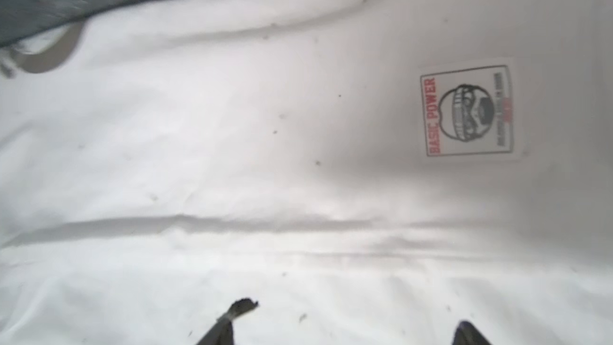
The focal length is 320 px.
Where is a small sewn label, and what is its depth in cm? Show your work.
Pixel: (466, 97)
Edge pixels: (422, 113), (512, 108)
Span in the image = √((512 − 422)² + (113 − 108)²) = 90 px
True span ≈ 3.8 cm
Distance from the camera = focal length × true span / span in the image = 320 × 3.8 / 90 = 13.5 cm
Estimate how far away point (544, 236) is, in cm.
13.7
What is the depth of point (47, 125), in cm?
20.7
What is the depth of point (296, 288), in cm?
16.6
